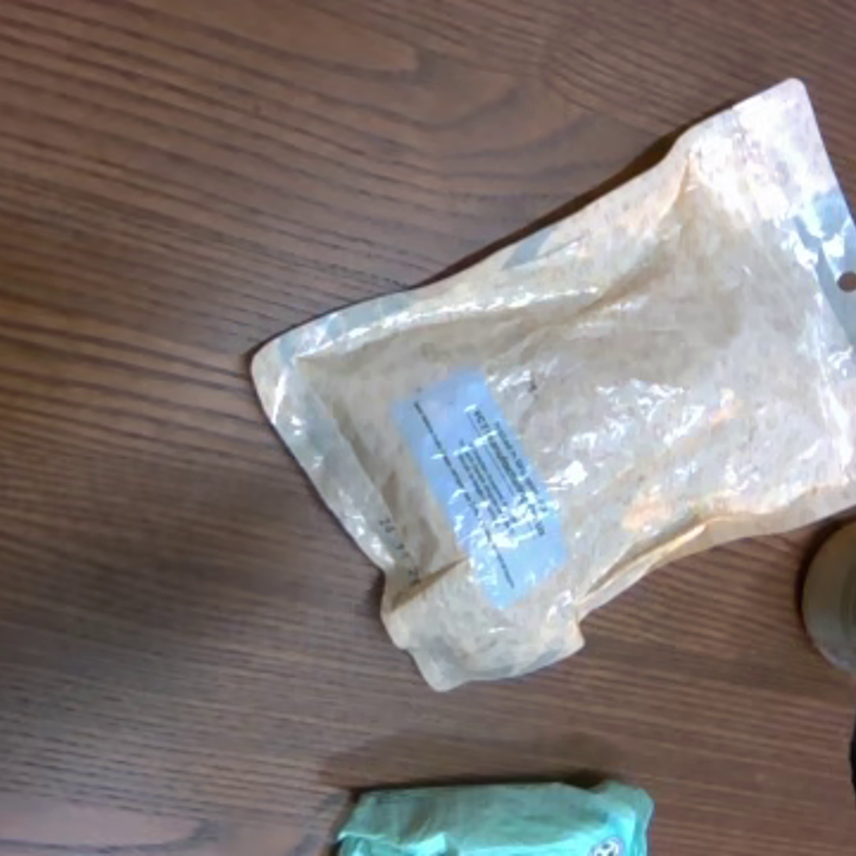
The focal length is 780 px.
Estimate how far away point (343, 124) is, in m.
0.269
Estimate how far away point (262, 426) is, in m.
0.269
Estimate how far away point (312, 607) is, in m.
0.276
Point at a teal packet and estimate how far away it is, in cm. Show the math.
Location: (557, 819)
Opposite edges: (348, 819), (647, 819)
Span in the image = 647 − 348 = 299 px
Real span ≈ 11.2 cm
Distance = focal length × real span / span in the image = 780 × 11.2 / 299 = 29.2 cm
